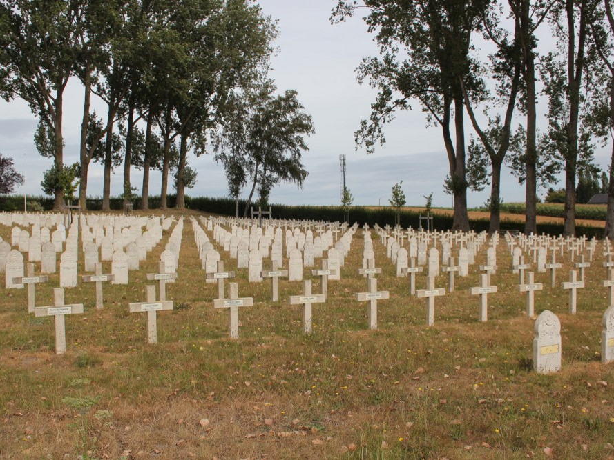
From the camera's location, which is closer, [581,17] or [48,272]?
[48,272]

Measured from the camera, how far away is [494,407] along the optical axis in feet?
19.0

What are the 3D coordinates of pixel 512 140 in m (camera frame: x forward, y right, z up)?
(32.76, 11.58, 5.05)

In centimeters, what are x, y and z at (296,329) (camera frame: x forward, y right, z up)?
(883, -16, -152)

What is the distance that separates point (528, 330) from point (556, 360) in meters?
2.32

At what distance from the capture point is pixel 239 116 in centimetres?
5393

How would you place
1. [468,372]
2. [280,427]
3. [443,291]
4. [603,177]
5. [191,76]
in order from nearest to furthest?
[280,427] < [468,372] < [443,291] < [191,76] < [603,177]

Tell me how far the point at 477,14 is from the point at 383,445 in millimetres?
31543

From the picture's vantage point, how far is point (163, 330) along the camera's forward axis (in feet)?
28.3

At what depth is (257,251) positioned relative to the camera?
13.2m

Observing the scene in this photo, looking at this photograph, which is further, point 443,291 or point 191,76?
point 191,76

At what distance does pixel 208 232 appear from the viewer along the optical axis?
1145 inches

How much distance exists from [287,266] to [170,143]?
1413 inches

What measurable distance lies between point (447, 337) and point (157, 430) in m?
4.78

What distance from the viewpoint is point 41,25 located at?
35411mm

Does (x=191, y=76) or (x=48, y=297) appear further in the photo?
(x=191, y=76)

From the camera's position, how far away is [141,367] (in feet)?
22.3

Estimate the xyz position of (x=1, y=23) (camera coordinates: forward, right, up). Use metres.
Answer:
(34.73, -18.39, 12.44)

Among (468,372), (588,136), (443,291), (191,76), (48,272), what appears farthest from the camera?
(191,76)

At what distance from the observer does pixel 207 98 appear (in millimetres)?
49220

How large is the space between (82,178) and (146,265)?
2811cm

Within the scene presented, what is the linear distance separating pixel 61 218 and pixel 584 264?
25.7 metres

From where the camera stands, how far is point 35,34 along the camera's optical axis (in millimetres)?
37738
